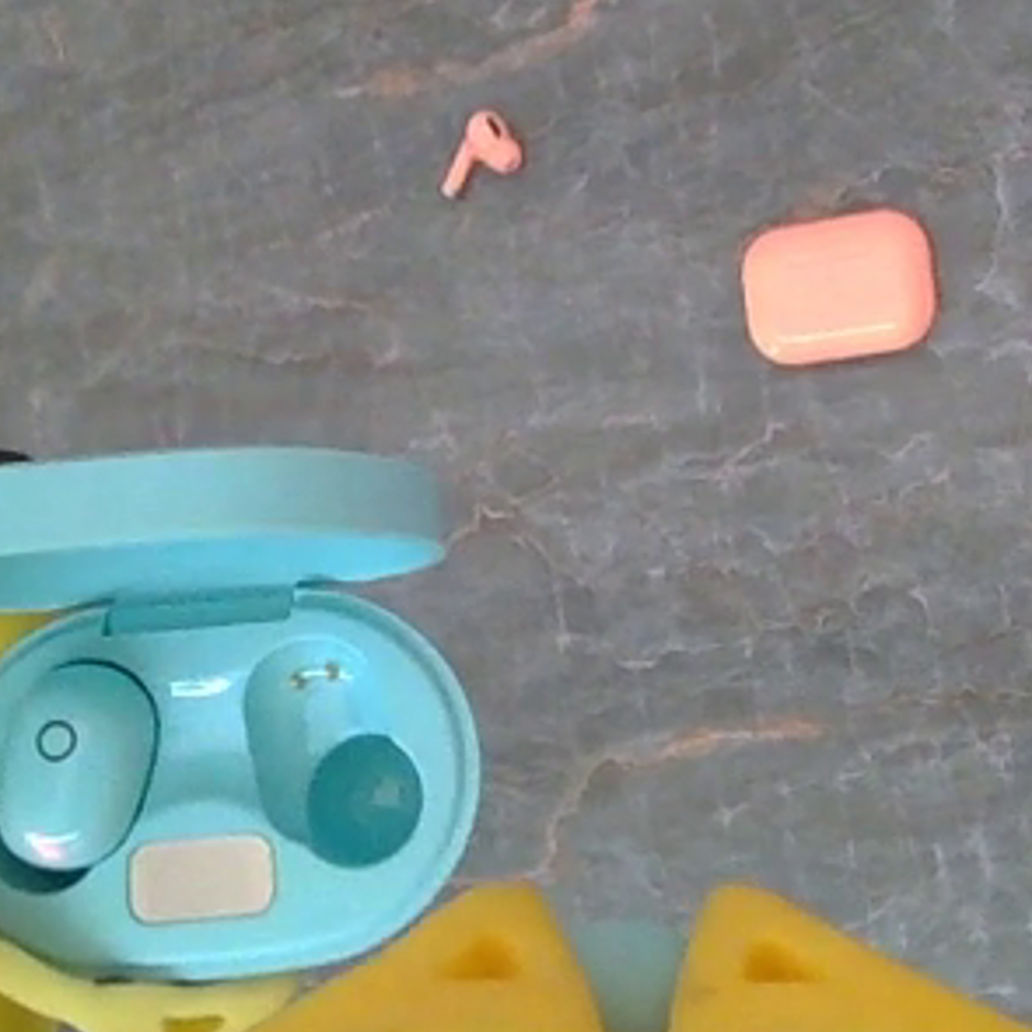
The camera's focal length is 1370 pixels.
Query: Pick the larger one by real-world size: the small teal earbud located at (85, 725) or the pink case located at (837, 288).
Result: the pink case
Query: where is the pink case located at (837, 288) relative to the teal case located at (320, 732) in camera left/right, up/down, forward/back terms? (in mm) No need to be exact.
Result: 96 mm to the right, 82 mm up and 283 mm forward
Query: Tell me the move, in the camera's own directions (left/right, up/down, forward/back), that brings the teal case located at (320, 732) to where the lid located at (180, 522) is. (in mm) No need to be exact.
Result: 6 mm to the left, 24 mm up and 28 mm back
Query: To reach where the small teal earbud sits, must the pink case located at (837, 288) move closer to the camera or farther from the camera?
Result: closer
Query: Taking the teal case located at (320, 732) as reference, does the small teal earbud lie to the right or left of it in the picture?
Result: left
Query: To put the lid at the small teal earbud, which way in the frame must it move? Answer with up or down.
Result: down
